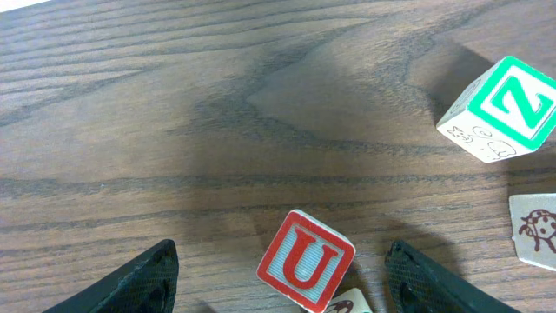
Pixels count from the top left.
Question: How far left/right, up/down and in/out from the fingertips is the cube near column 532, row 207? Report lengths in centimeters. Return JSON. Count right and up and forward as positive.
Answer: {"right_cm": 10.7, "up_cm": 0.2, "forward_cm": 2.6}

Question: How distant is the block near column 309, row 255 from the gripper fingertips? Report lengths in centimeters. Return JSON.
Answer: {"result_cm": 2.0}

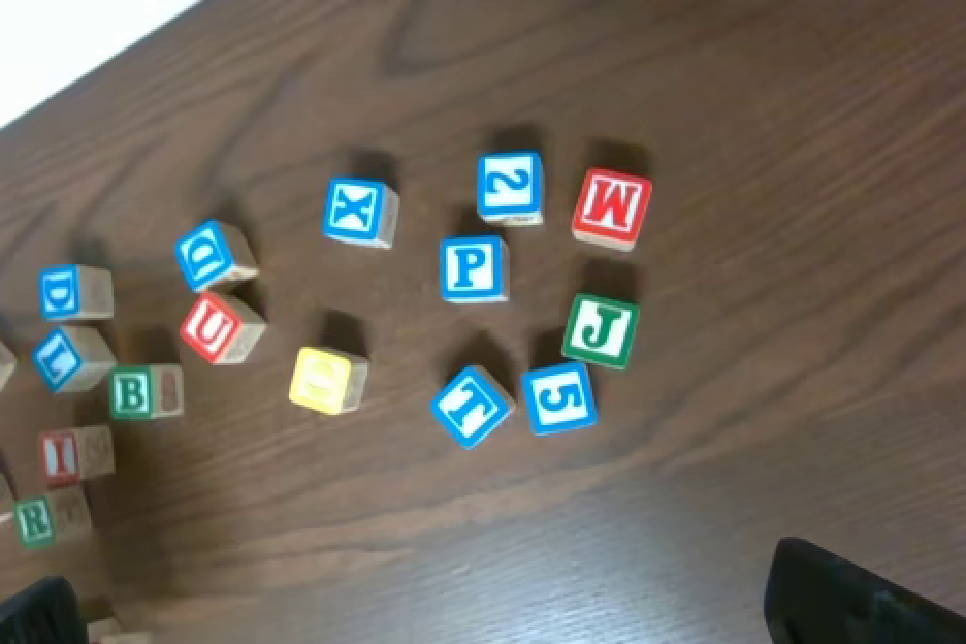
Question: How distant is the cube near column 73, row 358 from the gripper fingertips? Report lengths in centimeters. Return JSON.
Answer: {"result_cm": 36.7}

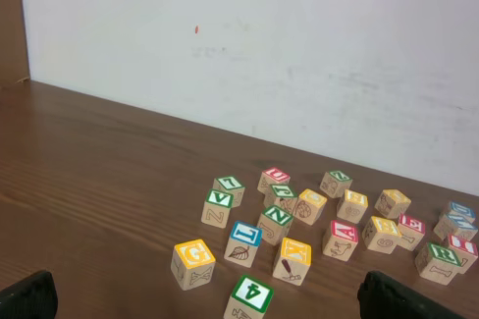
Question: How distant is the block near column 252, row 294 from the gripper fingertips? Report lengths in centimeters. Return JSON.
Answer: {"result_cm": 18.6}

